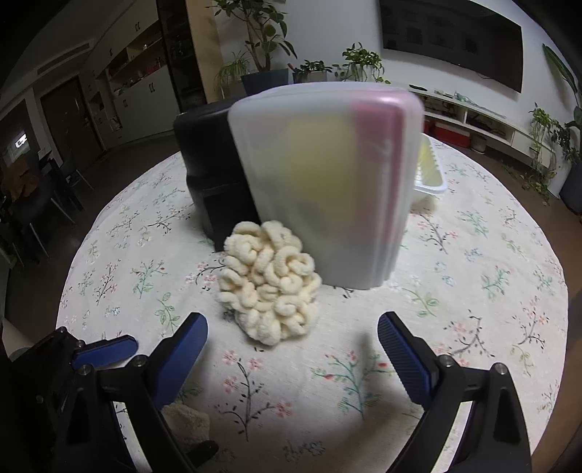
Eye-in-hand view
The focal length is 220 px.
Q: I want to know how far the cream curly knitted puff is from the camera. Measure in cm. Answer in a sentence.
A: The distance from the camera to the cream curly knitted puff is 12 cm.
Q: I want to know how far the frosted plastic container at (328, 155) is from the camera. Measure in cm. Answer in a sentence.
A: The distance from the camera to the frosted plastic container at (328, 155) is 9 cm.
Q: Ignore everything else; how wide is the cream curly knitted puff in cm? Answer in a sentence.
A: The width across the cream curly knitted puff works out to 6 cm.
